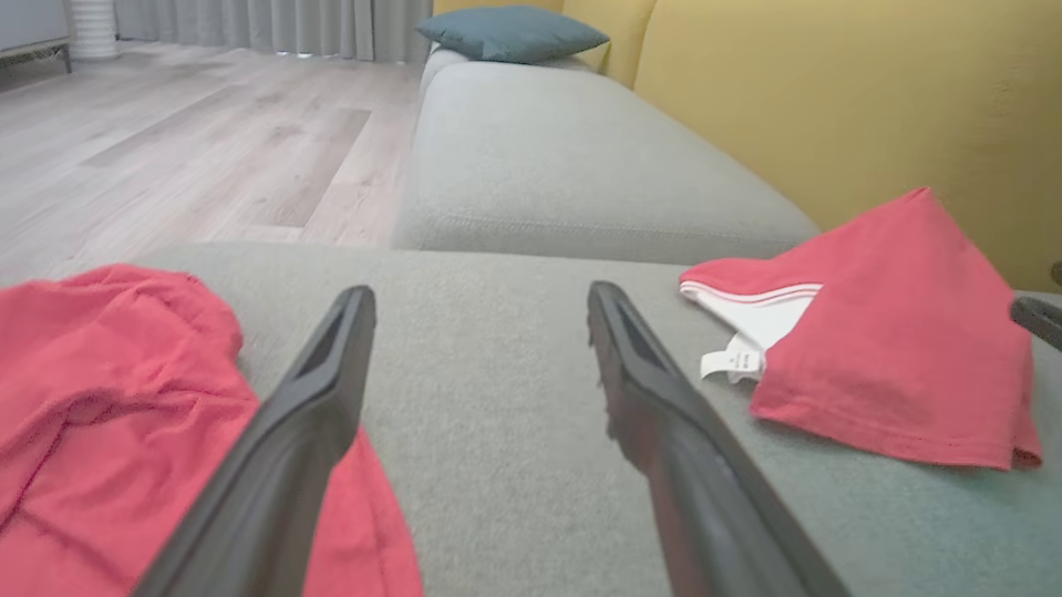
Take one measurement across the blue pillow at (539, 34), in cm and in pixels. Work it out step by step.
True size ≈ 60.5 cm
Opposite edges: (422, 34), (606, 34)
Apparent size = 606 − 422 = 184 px
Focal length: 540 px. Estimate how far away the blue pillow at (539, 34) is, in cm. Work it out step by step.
Distance = focal length × true size ÷ apparent size = 540 × 60.5 ÷ 184 = 177.6 cm
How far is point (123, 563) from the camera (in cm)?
19.2
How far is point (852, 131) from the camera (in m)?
0.719
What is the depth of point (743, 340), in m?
0.361
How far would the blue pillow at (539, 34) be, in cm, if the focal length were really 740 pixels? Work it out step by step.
Distance = focal length × true size ÷ apparent size = 740 × 60.5 ÷ 184 = 243.3 cm
